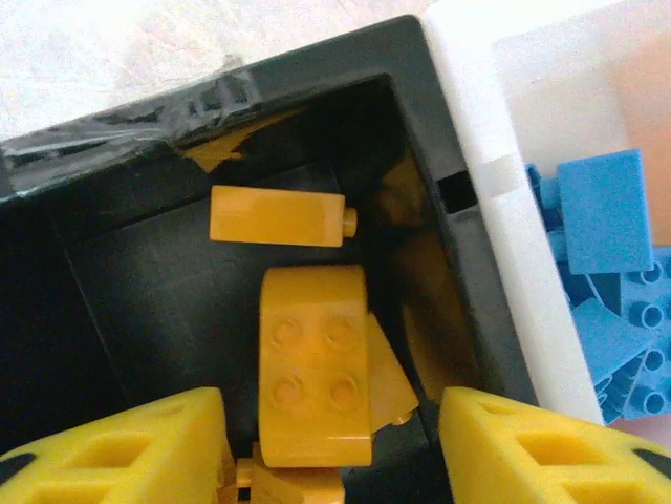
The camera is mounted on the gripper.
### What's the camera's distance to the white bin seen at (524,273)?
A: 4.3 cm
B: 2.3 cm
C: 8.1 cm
C

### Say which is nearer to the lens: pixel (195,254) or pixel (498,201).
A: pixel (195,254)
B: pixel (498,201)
B

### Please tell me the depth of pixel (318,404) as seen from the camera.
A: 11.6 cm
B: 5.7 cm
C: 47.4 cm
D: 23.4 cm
A

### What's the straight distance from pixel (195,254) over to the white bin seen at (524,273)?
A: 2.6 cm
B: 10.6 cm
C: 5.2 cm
B

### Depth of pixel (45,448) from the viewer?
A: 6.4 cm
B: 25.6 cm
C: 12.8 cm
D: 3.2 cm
A

